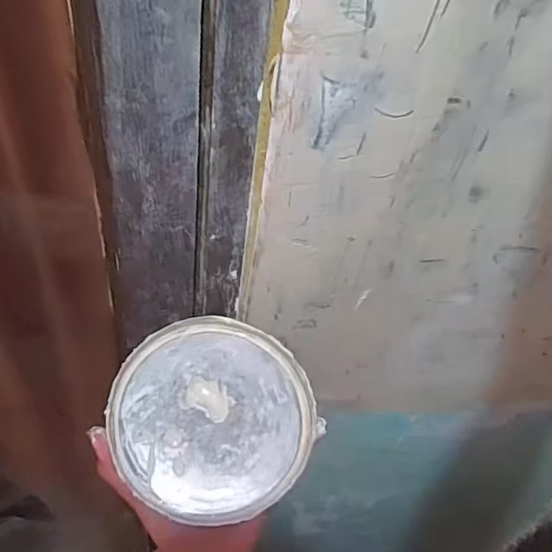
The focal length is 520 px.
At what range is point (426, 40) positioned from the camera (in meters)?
0.325

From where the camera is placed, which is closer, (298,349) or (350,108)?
(350,108)

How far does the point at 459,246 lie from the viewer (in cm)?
45.9

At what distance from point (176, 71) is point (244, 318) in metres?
0.231

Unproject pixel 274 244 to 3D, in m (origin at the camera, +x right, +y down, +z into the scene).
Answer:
(-0.002, -0.025, 0.426)

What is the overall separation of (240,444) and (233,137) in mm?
222

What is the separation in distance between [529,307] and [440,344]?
0.090 m

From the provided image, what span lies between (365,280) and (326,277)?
3.5cm

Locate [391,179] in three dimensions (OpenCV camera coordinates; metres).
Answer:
(0.085, -0.072, 0.397)

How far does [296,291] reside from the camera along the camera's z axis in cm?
47.1

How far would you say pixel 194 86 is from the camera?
33.6 cm

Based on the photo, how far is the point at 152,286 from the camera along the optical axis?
459 millimetres

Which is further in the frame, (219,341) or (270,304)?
(270,304)

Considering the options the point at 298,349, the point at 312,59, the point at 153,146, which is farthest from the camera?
the point at 298,349

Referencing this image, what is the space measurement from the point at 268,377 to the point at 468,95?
24.9 cm

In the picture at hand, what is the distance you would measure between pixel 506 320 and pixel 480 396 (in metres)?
0.132

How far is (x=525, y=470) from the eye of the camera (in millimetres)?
824

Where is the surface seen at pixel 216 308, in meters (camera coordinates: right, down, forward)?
(-0.054, 0.030, 0.477)

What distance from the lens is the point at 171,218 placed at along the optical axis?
409 mm

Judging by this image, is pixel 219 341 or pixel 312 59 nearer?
pixel 312 59

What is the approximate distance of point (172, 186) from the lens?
389 millimetres

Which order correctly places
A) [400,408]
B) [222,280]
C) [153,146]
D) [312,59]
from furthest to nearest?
[400,408], [222,280], [153,146], [312,59]

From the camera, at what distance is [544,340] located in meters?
0.571
